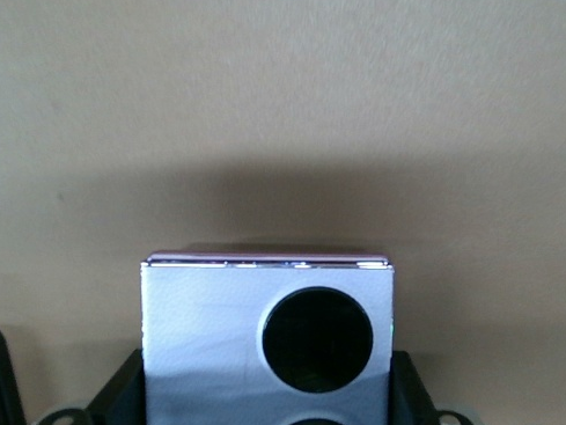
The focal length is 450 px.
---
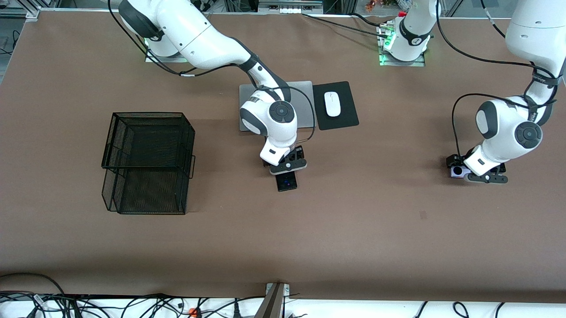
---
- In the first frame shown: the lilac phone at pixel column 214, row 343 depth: 5.1 inches
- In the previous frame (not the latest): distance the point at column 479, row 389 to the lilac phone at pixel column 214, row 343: 3.9 inches
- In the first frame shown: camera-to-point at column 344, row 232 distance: 6.1 inches
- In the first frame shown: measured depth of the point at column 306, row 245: 6.2 inches
